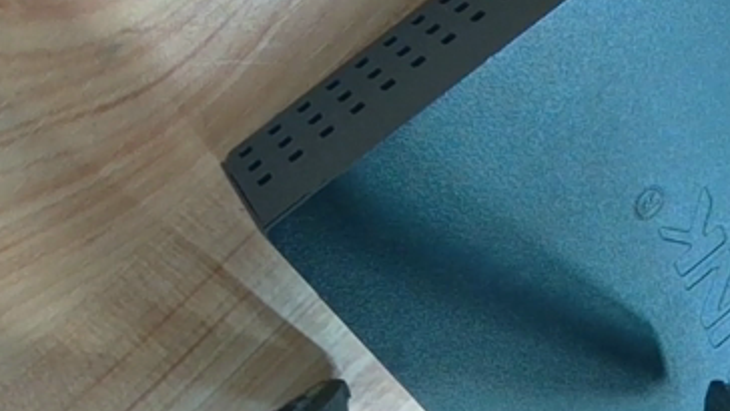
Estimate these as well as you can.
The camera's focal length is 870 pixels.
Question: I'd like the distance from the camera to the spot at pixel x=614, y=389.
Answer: 140 millimeters

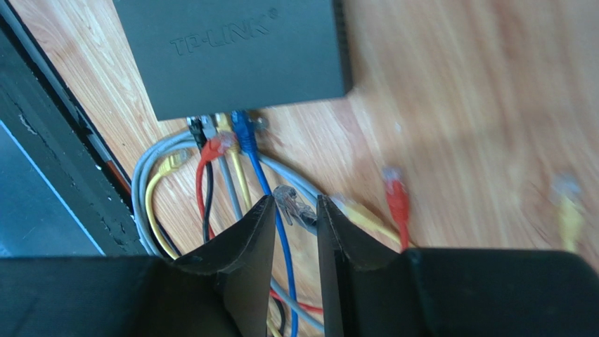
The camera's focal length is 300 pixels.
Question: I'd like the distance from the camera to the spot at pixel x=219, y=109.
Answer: 220 millimeters

